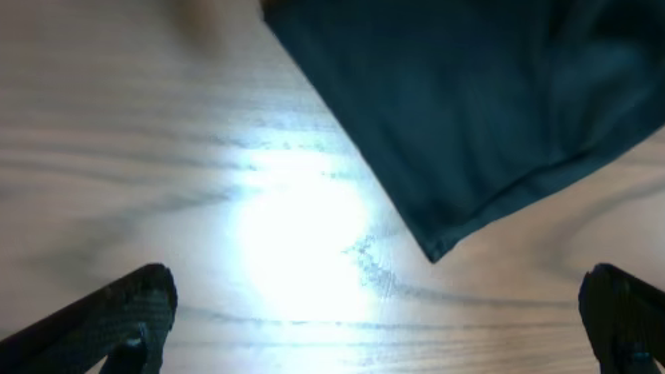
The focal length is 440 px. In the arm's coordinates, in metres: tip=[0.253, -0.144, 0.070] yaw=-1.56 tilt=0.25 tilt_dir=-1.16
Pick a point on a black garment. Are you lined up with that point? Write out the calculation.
Black garment: at (506, 35)
Where the gripper would land: (332, 149)
Gap right in the picture ≈ 0.065 m
Gap up in the picture ≈ 0.043 m
Picture right, in the arm's axes = (cos(yaw), sin(yaw)) = (cos(-1.56), sin(-1.56)) = (0.011, -1.000)
Picture up, in the arm's axes = (-sin(yaw), cos(yaw)) = (1.000, 0.011)
Move = gap right · picture right + gap up · picture up = 0.065 · (0.011, -1.000) + 0.043 · (1.000, 0.011) = (0.044, -0.065) m
New position = tip + move = (0.253, -0.144) + (0.044, -0.065) = (0.297, -0.209) m
Length of the move = √(0.044² + (-0.065)²) = 0.078 m
Lined up (within 0.02 m)? 0.078 ≥ 0.02, so no
